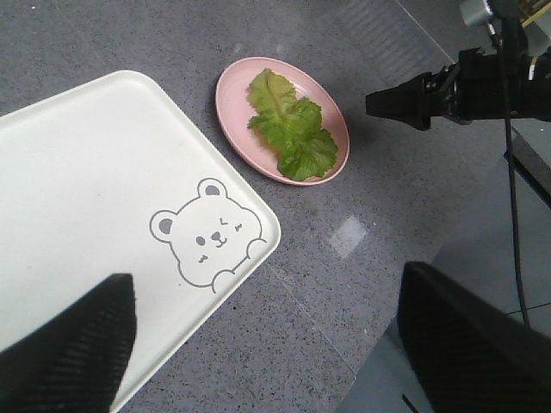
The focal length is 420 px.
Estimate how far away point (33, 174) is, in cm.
39.3
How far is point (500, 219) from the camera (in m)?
1.01
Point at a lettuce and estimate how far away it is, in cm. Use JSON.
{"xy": [287, 120], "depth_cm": 55.8}
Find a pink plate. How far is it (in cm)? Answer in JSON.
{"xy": [234, 109], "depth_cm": 54.2}
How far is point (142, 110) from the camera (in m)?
0.48
